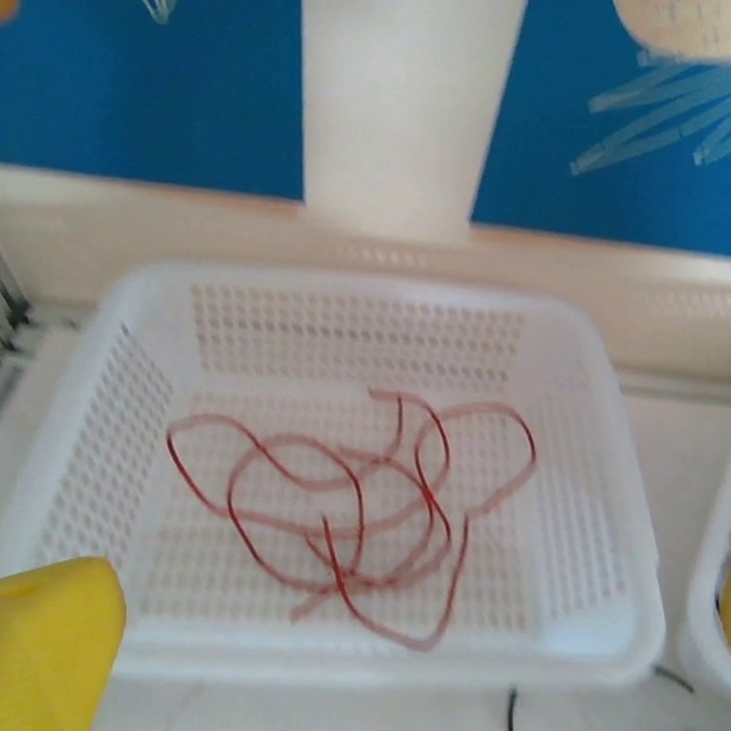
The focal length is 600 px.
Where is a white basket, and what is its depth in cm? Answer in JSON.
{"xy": [276, 349], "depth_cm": 47.0}
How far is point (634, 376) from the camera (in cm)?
57.7
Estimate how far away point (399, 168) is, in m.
0.419
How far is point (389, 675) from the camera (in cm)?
28.6
